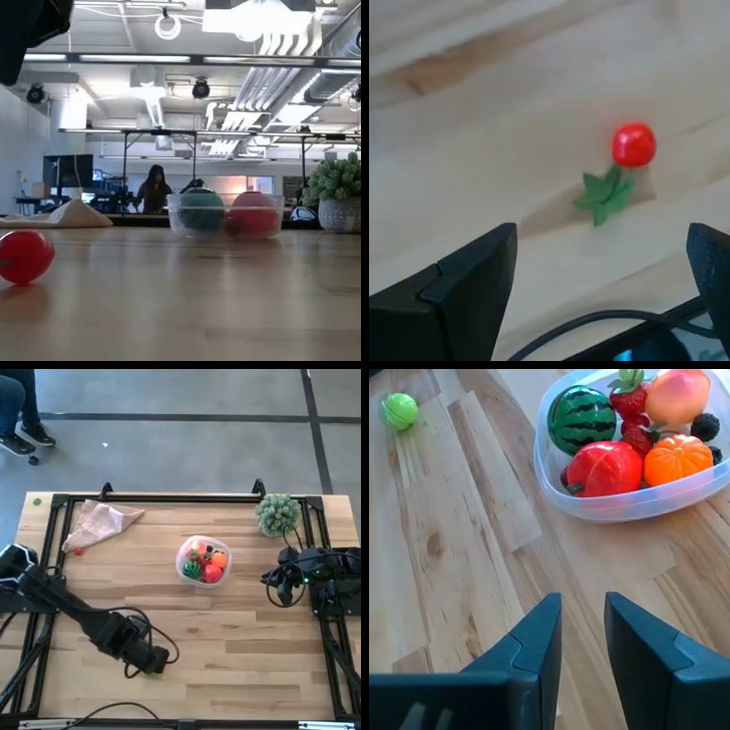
For this frame, decide whether the end effector is aligned with the green leaf at pixel (605,194) to within 0.4 in. Return a boolean.
False
